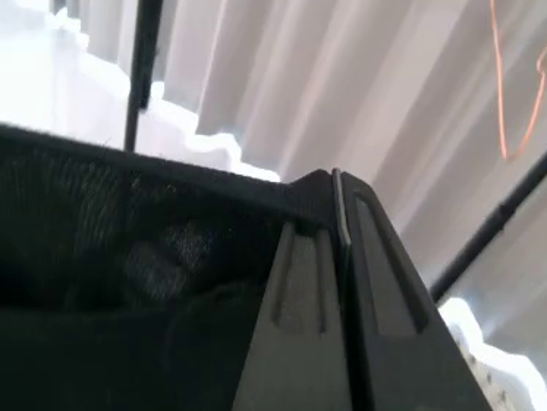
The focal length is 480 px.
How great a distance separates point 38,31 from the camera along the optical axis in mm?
1826

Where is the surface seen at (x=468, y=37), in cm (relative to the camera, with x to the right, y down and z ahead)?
(44.7, -38.6, 106.2)

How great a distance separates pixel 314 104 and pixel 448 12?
445 millimetres

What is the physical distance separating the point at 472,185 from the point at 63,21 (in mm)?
1679

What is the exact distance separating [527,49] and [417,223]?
55.4 centimetres

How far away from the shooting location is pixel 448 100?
1.159 metres

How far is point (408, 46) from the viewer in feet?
3.800

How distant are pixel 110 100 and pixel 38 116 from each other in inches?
9.68

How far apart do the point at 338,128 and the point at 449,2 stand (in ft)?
1.520

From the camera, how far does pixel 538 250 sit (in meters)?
1.191

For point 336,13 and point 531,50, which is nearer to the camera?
point 531,50

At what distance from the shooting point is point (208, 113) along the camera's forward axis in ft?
5.296

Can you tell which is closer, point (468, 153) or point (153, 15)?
point (153, 15)

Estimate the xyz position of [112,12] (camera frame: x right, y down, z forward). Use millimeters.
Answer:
(-572, -684, 1678)

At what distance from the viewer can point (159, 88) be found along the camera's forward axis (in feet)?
5.770

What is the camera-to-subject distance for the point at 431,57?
3.719 feet

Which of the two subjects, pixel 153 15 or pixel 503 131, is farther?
pixel 503 131

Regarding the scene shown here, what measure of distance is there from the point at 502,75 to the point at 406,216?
1.560 feet

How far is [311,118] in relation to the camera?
1400 millimetres

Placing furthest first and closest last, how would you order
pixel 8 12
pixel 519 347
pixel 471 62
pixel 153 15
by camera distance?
pixel 8 12
pixel 519 347
pixel 471 62
pixel 153 15

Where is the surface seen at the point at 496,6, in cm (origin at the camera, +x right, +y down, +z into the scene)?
(48.5, -43.3, 100.0)

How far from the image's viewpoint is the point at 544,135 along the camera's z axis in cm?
105.7

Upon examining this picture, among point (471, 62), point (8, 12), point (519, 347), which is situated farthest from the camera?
point (8, 12)
